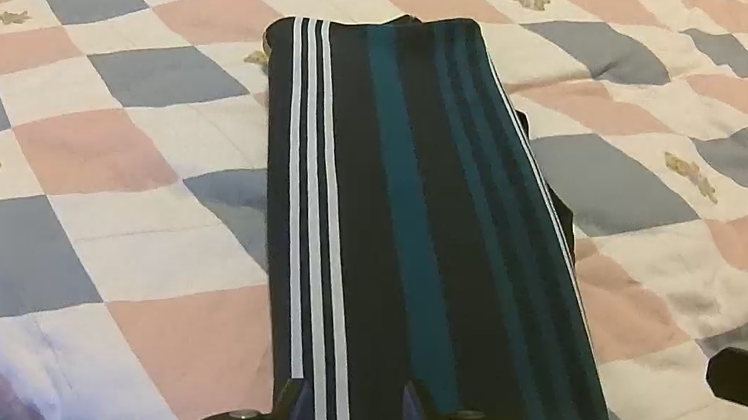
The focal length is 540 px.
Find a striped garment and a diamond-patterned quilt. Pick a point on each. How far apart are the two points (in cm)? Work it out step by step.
Striped garment: pixel (420, 253), depth ≈ 40.2 cm
Diamond-patterned quilt: pixel (42, 221), depth ≈ 42.6 cm
Offset across the image ≈ 33.6 cm
Depth offset = 42.6 − 40.2 = 2.4 cm
Straight-line distance = √(offset across the image² + depth offset²) = √(33.6² + 2.4²) = 33.7 cm
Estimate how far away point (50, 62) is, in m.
0.57
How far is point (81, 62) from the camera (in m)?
0.57
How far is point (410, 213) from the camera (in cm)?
42.1
